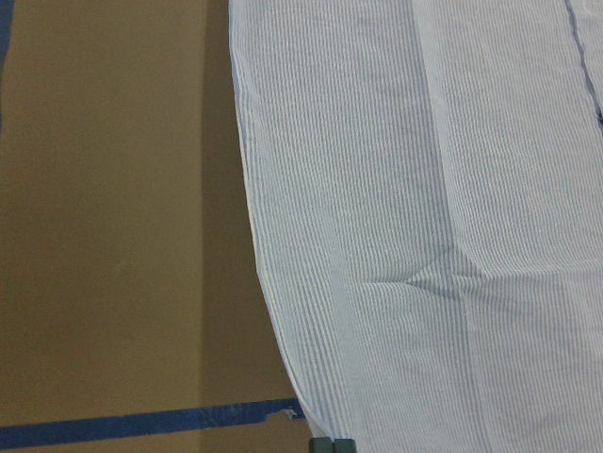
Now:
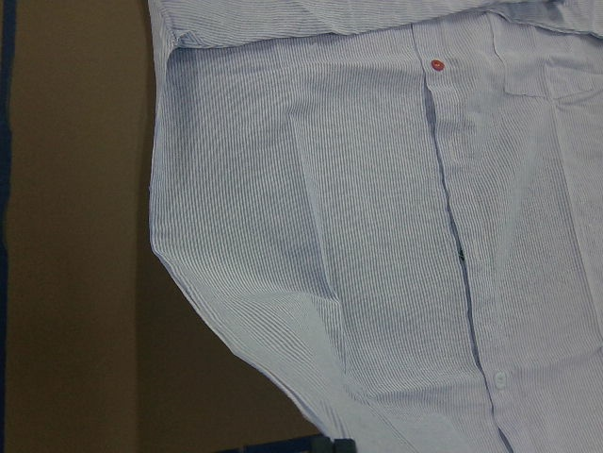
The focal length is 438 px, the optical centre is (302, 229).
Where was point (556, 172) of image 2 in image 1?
out of view
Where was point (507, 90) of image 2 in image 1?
out of view
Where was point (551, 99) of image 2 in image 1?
out of view
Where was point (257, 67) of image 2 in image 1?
out of view
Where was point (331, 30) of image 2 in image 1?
out of view
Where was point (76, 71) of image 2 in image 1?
out of view
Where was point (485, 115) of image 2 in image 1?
out of view
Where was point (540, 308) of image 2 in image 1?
out of view
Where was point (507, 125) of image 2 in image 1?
out of view
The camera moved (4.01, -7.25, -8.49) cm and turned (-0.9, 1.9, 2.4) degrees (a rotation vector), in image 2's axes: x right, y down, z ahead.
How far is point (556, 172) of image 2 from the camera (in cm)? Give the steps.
Match in image 1: out of view, so can't triangulate
Depth by eye ≈ 42.3 cm
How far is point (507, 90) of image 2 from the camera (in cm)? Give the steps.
Match in image 1: out of view, so can't triangulate
Depth by eye ≈ 43.2 cm
